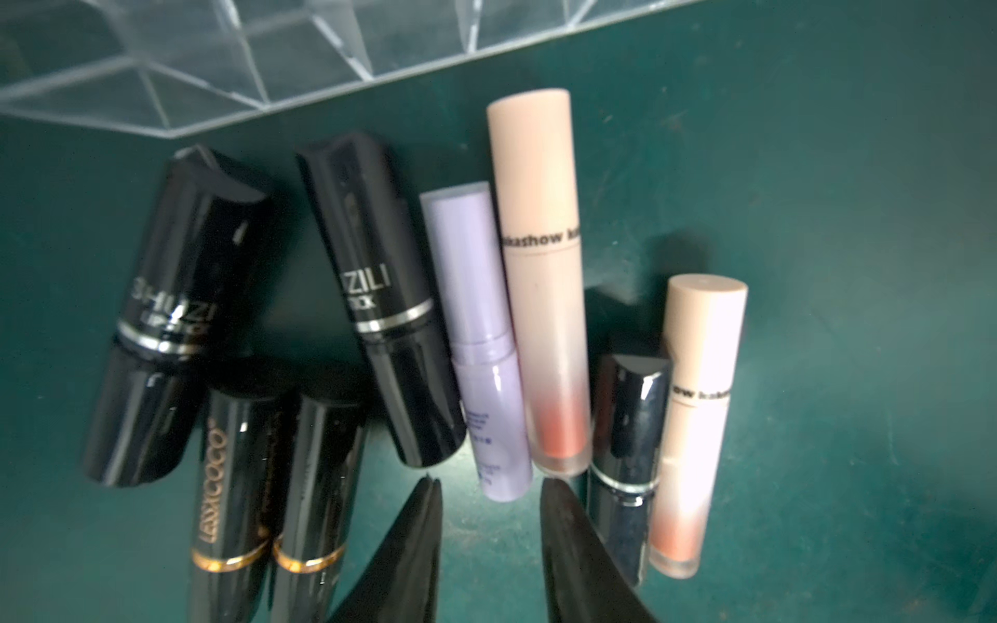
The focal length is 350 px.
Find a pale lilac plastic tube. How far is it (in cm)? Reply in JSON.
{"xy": [458, 215], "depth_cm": 8.0}
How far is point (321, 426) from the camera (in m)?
0.085
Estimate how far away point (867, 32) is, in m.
0.089
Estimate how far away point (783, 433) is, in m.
0.124
